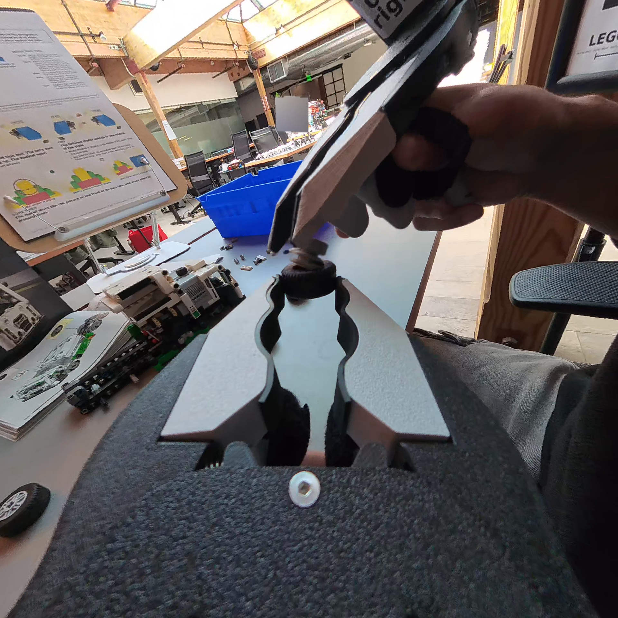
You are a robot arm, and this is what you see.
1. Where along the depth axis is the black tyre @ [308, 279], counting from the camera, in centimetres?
Roughly 13.0 centimetres.
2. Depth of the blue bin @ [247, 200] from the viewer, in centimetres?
Maybe 52.7 centimetres.
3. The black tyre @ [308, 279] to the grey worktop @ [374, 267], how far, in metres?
Approximately 0.237 metres.
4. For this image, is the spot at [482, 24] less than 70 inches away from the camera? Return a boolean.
false
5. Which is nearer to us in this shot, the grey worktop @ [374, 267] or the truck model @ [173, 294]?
The nearer one is the truck model.
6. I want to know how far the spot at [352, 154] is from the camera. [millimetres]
It's about 112 millimetres away.
